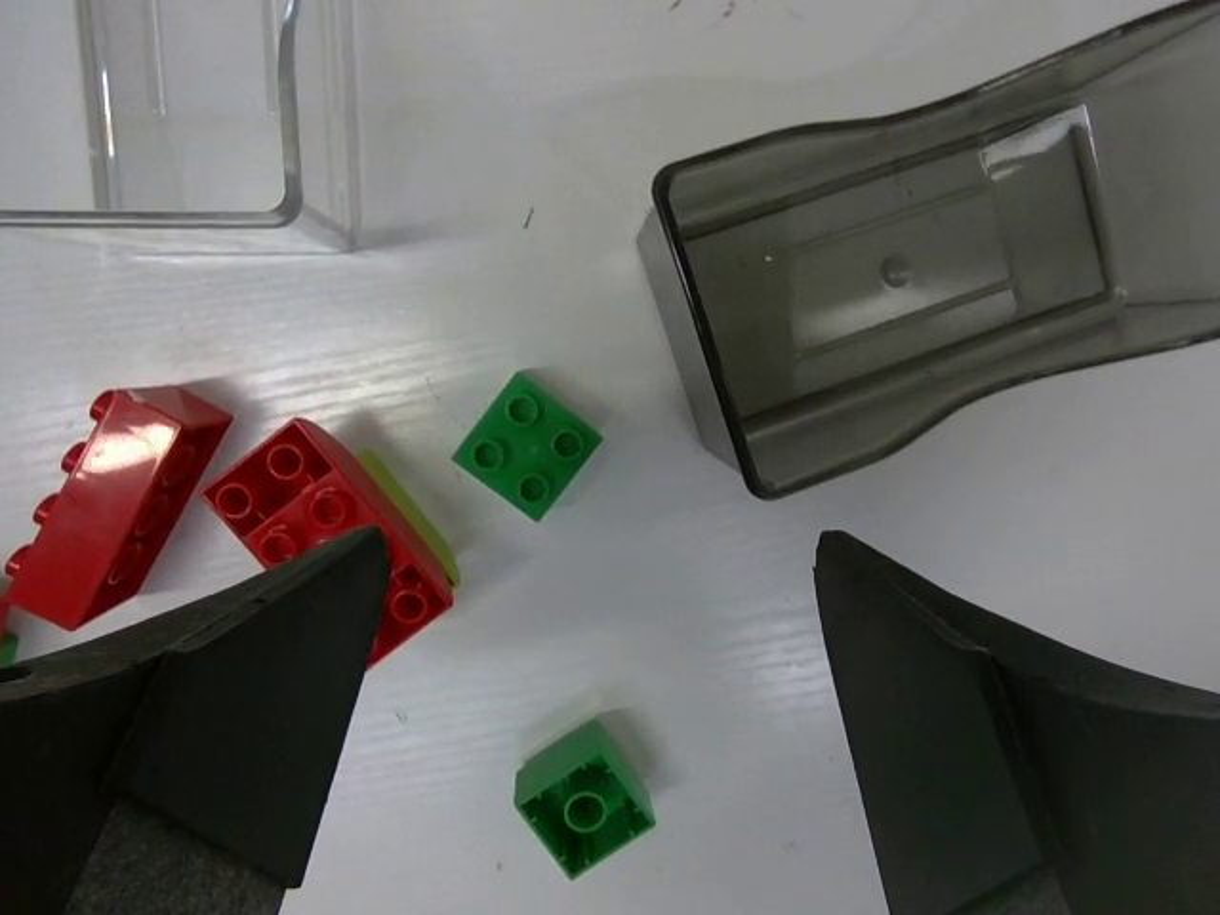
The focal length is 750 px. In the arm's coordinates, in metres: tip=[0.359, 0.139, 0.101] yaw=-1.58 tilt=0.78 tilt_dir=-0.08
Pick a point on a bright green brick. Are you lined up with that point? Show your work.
Bright green brick: pixel (405, 504)
Where the gripper would land if lowered vertically: (589, 487)
Offset right in the image ≈ -0.054 m
Offset up in the image ≈ -0.003 m
Image right, in the arm's axes = (cos(yaw), sin(yaw)) = (cos(-1.58), sin(-1.58)) = (-0.009, -1.000)
Image up, in the arm's axes = (-sin(yaw), cos(yaw)) = (1.000, -0.009)
Move = offset right × image right + offset up × image up = -0.054 × (-0.009, -1.000) + (-0.003) × (1.000, -0.009) = (-0.003, 0.054) m
Goal = tip + move = (0.359, 0.139) + (-0.003, 0.054) = (0.356, 0.193) m
Distance to move = √((-0.003)² + 0.054²) = 0.054 m
Lined up (within 0.02 m)? 0.054 ≥ 0.02, so no
